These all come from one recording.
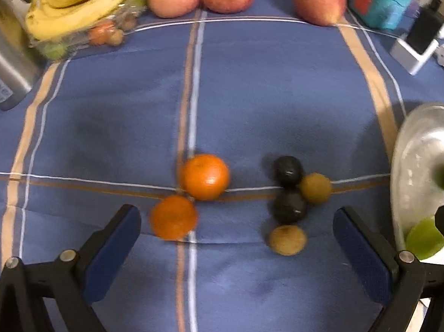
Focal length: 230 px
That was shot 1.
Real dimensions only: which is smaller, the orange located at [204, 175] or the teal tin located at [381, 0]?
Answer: the orange
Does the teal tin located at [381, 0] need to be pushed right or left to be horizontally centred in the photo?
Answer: left
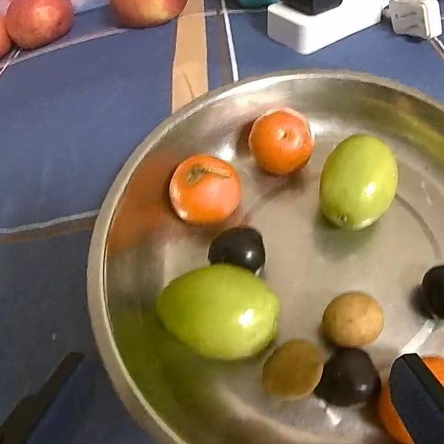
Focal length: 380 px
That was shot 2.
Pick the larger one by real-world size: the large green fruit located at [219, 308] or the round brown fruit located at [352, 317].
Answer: the large green fruit
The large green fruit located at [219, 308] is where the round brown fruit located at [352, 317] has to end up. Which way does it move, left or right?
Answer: left
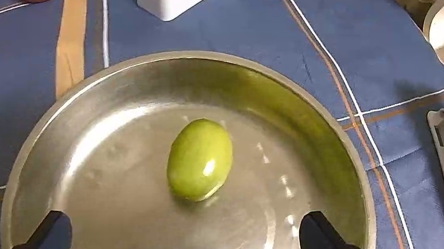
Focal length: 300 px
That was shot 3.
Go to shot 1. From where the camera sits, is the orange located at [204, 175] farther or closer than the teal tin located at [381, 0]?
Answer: closer
